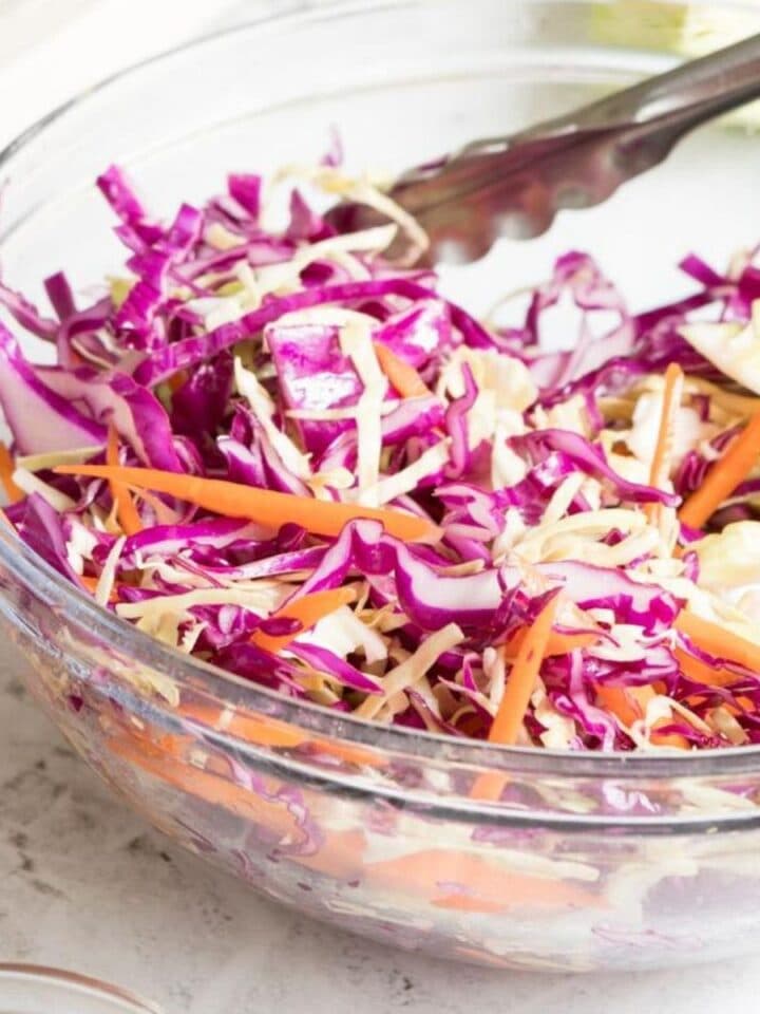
please estimate depth for the shredded carrot at pixel (258, 503)
(in m) A rough figure will do.
Approx. 0.42 metres
Less than 0.87 metres between the lens and point (533, 846)?
Yes
How far does the camera sit from point (51, 818), in m? A rough figure will do.
Approx. 0.44 metres
distance camera point (515, 672)
(in m) A rough figure will do.
Approx. 0.39 metres
